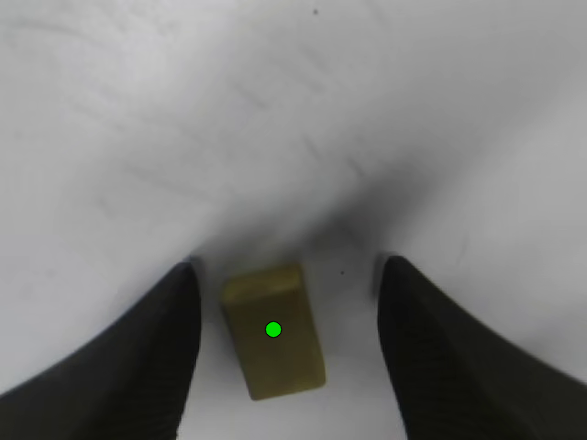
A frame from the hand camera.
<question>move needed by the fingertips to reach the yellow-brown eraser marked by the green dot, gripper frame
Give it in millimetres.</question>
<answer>5 left / 4 down / 7 back</answer>
